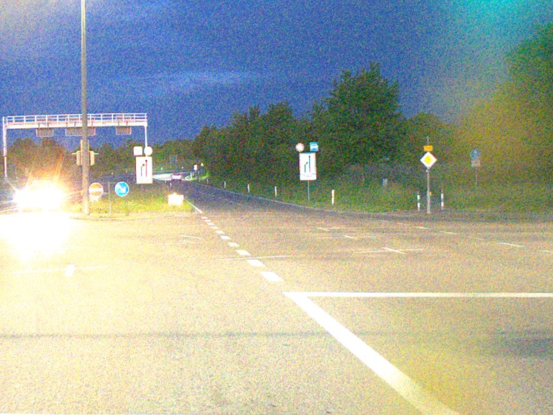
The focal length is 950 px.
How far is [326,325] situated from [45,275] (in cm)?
706

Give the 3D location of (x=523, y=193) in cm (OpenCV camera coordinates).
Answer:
(1247, -68, 4938)

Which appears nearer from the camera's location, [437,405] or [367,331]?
[437,405]

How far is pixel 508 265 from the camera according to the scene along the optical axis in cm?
1892

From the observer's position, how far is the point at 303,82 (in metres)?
74.1

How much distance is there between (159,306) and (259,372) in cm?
428

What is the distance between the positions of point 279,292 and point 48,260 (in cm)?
736

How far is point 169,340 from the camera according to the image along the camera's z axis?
371 inches

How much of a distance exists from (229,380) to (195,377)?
29cm

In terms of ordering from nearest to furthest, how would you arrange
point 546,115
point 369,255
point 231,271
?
1. point 231,271
2. point 369,255
3. point 546,115

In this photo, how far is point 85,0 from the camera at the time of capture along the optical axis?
42947 millimetres

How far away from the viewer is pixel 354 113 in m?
72.1

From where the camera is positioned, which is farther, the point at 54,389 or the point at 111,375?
the point at 111,375

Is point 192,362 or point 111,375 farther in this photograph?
point 192,362

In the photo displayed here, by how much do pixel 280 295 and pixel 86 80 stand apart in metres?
31.7

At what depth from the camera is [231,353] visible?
8.83 m

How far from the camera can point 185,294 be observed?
1345 centimetres

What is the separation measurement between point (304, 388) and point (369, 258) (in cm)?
1362

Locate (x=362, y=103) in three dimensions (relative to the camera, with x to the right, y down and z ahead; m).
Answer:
(6.37, -7.33, 70.87)

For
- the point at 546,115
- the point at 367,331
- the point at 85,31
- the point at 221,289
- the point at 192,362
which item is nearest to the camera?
the point at 192,362

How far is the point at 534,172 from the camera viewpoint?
198 feet

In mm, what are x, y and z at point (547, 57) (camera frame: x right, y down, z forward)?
(16568, -8829, 59774)

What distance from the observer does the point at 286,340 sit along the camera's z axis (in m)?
9.58
